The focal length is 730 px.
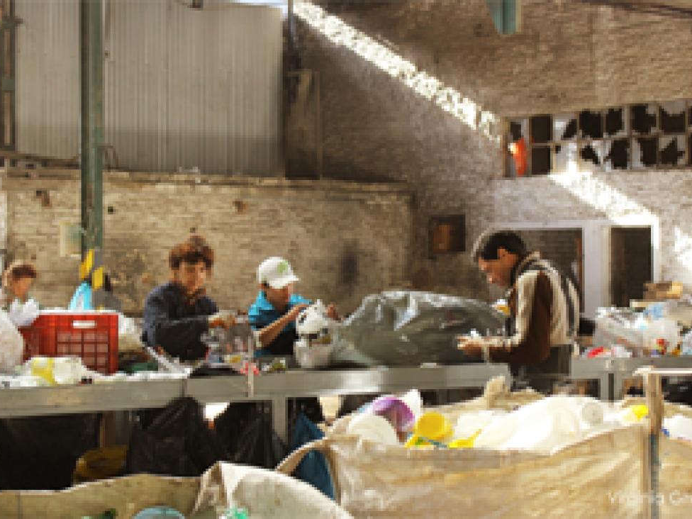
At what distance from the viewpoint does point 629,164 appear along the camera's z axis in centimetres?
1186

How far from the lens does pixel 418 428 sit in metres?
2.67

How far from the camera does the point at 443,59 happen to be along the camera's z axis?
1412 cm

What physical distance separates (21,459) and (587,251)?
10.2 metres

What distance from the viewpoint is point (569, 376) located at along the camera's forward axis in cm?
357

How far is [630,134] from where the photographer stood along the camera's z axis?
11.8 meters

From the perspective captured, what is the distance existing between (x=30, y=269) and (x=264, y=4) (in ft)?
33.3

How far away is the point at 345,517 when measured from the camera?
6.23ft

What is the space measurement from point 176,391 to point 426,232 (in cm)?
1153

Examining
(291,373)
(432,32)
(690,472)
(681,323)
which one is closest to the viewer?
(690,472)

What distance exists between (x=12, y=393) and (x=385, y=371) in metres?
1.68

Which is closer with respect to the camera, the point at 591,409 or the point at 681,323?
the point at 591,409

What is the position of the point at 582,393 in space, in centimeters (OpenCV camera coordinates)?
(159, 90, 489)

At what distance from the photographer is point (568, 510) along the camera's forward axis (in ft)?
7.55

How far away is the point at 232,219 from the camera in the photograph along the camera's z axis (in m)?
13.1

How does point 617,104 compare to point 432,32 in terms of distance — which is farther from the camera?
point 432,32

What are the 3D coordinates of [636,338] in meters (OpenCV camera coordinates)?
(2.04, 0.56, 5.11)

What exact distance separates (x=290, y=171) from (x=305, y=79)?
6.45 ft

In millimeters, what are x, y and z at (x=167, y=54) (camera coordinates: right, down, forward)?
(-3500, -4015, 14384)

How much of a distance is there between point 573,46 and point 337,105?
16.9ft

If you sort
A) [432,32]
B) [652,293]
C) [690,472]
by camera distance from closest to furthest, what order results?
[690,472] → [652,293] → [432,32]

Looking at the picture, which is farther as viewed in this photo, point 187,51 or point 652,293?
point 187,51

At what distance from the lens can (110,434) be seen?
4.09 metres
